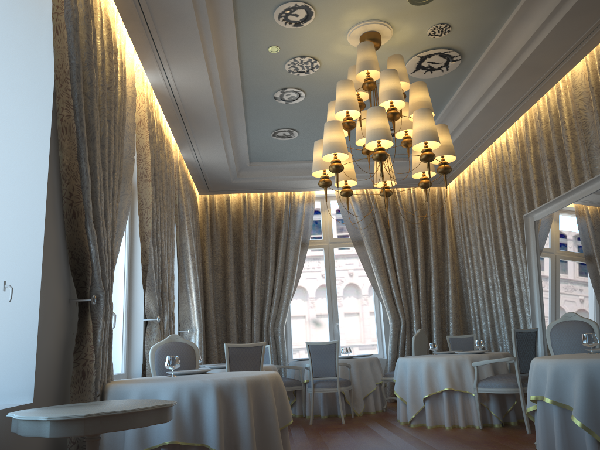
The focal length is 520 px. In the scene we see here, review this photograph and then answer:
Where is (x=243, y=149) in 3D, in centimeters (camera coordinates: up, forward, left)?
(125, 856, 93)

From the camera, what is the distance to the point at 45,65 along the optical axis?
12.3 feet

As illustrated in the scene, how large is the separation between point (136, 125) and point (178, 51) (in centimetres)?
112

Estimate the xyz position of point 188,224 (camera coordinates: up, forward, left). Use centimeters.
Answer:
(1, 832, 178)

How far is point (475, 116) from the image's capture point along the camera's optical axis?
732cm

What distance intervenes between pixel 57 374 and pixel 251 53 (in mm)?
3959

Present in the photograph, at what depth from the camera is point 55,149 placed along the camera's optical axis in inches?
145

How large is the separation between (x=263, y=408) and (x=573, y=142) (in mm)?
5060

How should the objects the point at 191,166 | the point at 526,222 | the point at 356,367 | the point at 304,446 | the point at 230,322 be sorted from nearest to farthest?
1. the point at 304,446
2. the point at 526,222
3. the point at 356,367
4. the point at 191,166
5. the point at 230,322

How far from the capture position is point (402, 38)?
19.0 feet

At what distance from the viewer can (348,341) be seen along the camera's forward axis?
16.4 metres

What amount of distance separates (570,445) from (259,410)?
2.27 m

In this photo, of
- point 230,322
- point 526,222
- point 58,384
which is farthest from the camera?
point 230,322

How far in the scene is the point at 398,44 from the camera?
5925mm

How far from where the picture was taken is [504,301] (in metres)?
8.38

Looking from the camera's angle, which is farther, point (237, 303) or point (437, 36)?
point (237, 303)

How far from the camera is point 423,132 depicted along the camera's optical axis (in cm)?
475

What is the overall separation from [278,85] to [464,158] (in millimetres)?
3923

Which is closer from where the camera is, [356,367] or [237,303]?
[356,367]

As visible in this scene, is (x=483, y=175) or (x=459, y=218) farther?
(x=459, y=218)

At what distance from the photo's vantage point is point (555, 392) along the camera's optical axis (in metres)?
3.83

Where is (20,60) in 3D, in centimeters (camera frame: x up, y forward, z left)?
(118, 374, 201)

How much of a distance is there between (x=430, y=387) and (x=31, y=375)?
15.2ft
